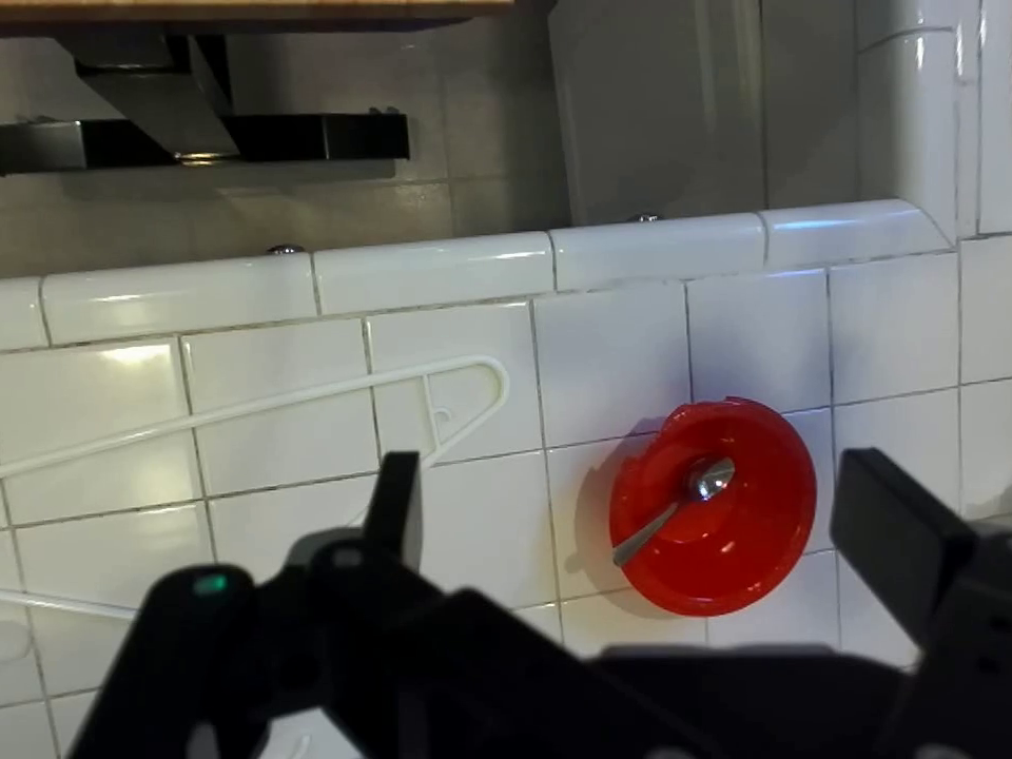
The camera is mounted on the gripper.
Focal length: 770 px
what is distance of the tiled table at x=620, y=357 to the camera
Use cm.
52.3 centimetres
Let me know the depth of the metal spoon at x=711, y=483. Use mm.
541 millimetres
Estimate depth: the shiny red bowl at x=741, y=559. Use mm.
539 millimetres
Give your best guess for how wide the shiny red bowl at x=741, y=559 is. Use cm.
15.2 centimetres
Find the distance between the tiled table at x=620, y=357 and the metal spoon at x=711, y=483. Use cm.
11.1 centimetres
